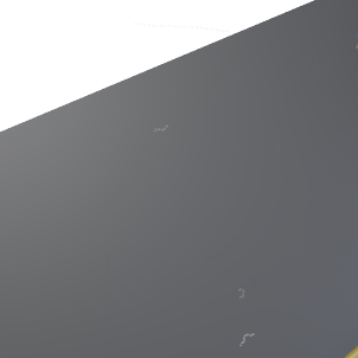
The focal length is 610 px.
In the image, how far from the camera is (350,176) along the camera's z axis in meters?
0.192

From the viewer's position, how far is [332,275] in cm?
19.0

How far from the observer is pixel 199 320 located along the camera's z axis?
0.194 meters

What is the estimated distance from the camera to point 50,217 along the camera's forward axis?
0.664ft

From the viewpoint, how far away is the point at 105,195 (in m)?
0.201

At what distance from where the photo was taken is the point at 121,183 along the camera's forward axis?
0.657 ft

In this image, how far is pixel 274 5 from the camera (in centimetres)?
19.9

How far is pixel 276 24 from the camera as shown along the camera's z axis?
198mm
